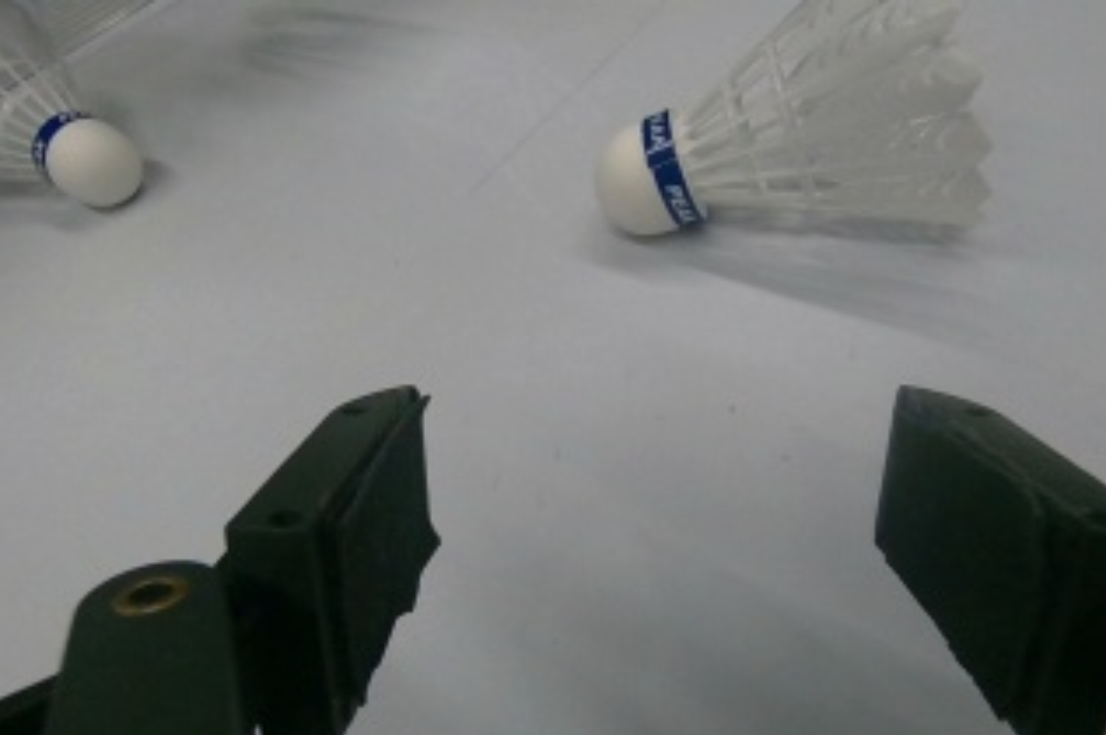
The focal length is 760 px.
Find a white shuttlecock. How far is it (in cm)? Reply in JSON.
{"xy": [834, 131], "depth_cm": 14.6}
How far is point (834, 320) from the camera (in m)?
0.158
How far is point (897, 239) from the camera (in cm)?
16.9
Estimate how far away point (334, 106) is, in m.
0.258
